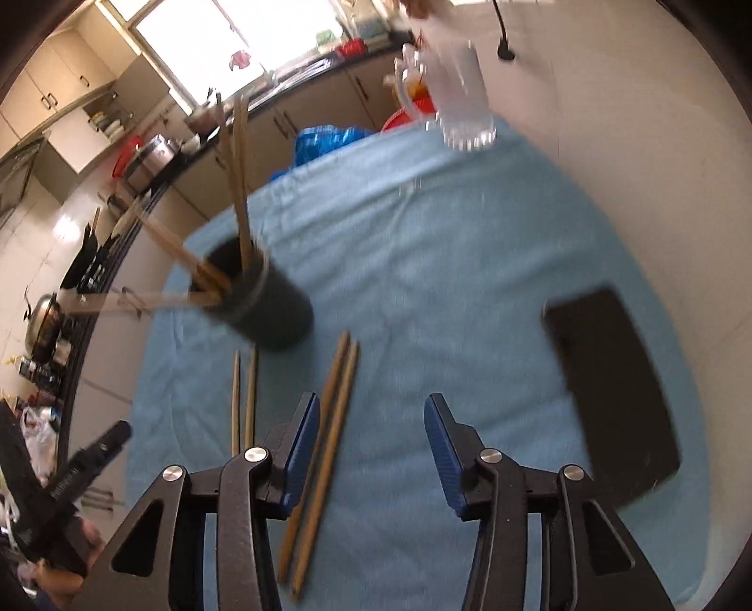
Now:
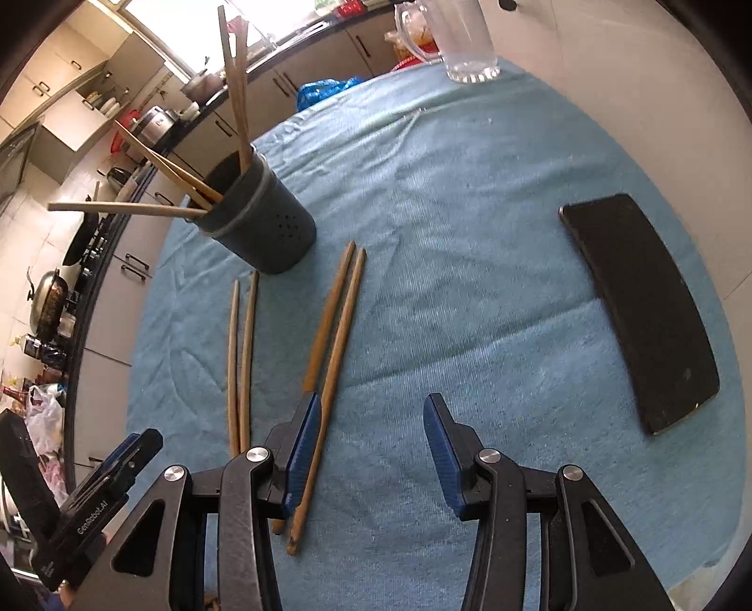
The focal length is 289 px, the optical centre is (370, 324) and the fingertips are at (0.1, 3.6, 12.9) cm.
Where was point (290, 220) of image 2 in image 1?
[289, 310]
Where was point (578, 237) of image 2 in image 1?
[557, 338]
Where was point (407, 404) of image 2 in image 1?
[394, 488]
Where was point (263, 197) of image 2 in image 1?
[264, 290]
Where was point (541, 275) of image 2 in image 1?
[519, 376]
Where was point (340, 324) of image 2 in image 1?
[336, 414]
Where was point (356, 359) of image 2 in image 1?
[350, 446]
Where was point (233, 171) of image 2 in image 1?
[234, 258]
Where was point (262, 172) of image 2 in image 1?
[262, 266]
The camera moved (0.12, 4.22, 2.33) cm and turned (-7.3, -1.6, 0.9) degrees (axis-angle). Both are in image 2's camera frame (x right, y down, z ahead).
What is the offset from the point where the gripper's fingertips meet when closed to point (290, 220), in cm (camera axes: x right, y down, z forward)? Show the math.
Same point in image 1: (289, 310)
Lens distortion: too large to triangulate
Estimated depth ≈ 22.6 cm
Right of the camera ≈ -6.8 cm
Down from the camera ≈ -8.8 cm
Offset = (right, down, depth) - fingertips = (-6.8, -8.8, 22.6) - (0.1, 3.6, 12.9) = (-6.9, -12.4, 9.7) cm
Between the fingers? no
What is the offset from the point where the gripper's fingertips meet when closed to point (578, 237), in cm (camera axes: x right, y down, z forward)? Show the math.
Same point in image 1: (557, 338)
Lens distortion: too large to triangulate
Estimated depth ≈ 14.9 cm
Right of the camera ≈ 13.8 cm
Down from the camera ≈ -5.8 cm
Offset = (right, down, depth) - fingertips = (13.8, -5.8, 14.9) - (0.1, 3.6, 12.9) = (13.7, -9.4, 2.0) cm
Between the fingers? no
